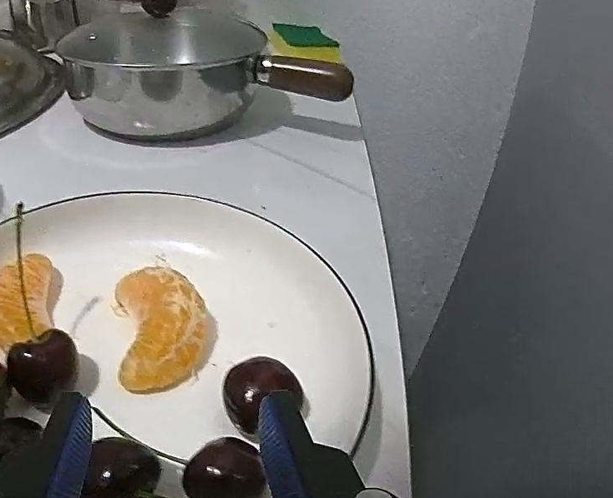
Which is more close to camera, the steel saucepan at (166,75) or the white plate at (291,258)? white plate
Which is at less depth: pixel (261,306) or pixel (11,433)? pixel (11,433)
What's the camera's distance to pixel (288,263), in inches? 9.0
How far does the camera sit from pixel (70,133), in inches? 14.1
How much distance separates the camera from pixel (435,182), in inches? 29.3
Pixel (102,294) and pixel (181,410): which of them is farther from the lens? pixel (102,294)
